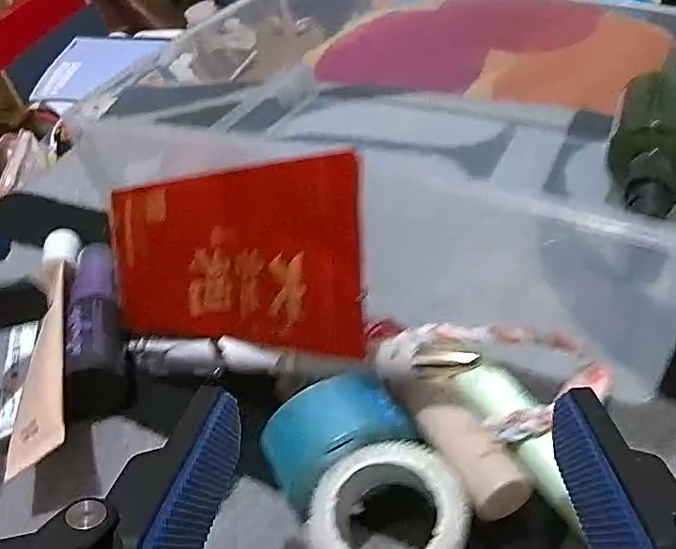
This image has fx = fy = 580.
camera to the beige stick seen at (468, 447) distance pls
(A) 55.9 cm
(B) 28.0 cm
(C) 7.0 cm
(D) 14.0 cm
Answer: D
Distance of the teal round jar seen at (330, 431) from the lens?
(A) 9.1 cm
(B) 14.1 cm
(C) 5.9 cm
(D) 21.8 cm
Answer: B
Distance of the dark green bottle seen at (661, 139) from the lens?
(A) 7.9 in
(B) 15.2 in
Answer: A
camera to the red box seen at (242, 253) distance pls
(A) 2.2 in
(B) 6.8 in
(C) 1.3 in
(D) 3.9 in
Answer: B
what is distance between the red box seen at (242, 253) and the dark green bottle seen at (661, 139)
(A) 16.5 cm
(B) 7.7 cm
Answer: A
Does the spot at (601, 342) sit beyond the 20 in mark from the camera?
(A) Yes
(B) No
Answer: B
